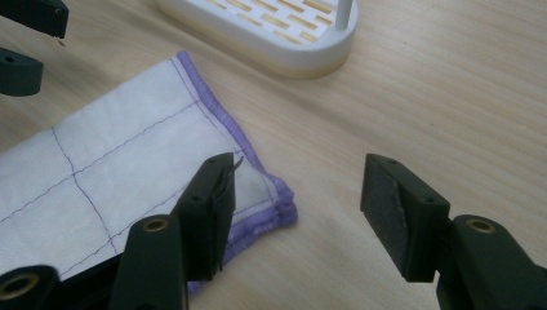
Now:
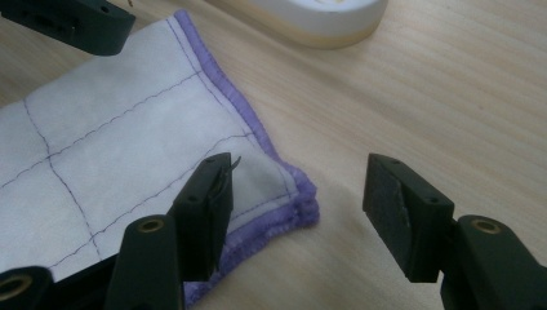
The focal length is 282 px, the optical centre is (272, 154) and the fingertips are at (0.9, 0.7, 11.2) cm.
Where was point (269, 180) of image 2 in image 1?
[255, 187]
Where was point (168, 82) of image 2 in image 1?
[172, 110]
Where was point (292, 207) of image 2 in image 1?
[273, 209]
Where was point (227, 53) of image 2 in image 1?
[221, 85]
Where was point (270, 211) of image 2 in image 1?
[256, 213]
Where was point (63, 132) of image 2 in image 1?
[85, 153]
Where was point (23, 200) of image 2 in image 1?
[53, 210]
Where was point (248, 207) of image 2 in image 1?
[238, 210]
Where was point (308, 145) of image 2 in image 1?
[289, 159]
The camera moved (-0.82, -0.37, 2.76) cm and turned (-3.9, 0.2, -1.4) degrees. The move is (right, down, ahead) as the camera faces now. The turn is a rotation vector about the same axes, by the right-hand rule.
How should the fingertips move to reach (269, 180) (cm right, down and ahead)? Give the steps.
In image 1: (255, 187)
Lens distortion: small
With the camera's turn undone = (255, 187) rotated by (3.9, -0.2, 1.4) degrees = (254, 167)
Parallax in x = 254 − 269 = -15 px
Pixels from centre = 254 − 272 = -18 px
Depth = (focal length × move right − pixels from centre × move ahead) / parallax = (282 × (-0.82) − (-18) × 2.76) / (-15) = (-231.24 − (-49.68)) / (-15) = -181.56 / (-15) = 12.1 cm
Right of the camera = (x − centre x) × depth / focal length = (269 − 272) × 12.1 / 282 = -0.1 cm
Down from the camera = (y − centre y) × depth / focal length = (180 − 154) × 12.1 / 282 = 1.1 cm
From the fingertips = (right, down, depth) − fingertips = (-0.1, 1.1, 12.1) − (0.9, 0.7, 11.2) = (-1.0, 0.4, 0.9) cm
If I closed now, would that point be between the fingertips? maybe
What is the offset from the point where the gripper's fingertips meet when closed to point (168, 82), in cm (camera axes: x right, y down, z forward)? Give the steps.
In image 1: (172, 110)
Lens distortion: small
With the camera's turn undone = (172, 110) rotated by (3.9, -0.2, 1.4) degrees = (171, 88)
Parallax in y = 88 − 82 = 6 px, too small to triangulate
Depth by eye ≈ 14.9 cm
Right of the camera = (x − centre x) × depth / focal length = (168 − 272) × 14.9 / 282 = -5.5 cm
Down from the camera = (y − centre y) × depth / focal length = (82 − 154) × 14.9 / 282 = -3.8 cm
From the fingertips = (right, down, depth) − fingertips = (-5.5, -3.8, 14.9) − (0.9, 0.7, 11.2) = (-6.4, -4.5, 3.7) cm
If I closed now, would that point be between the fingertips? no
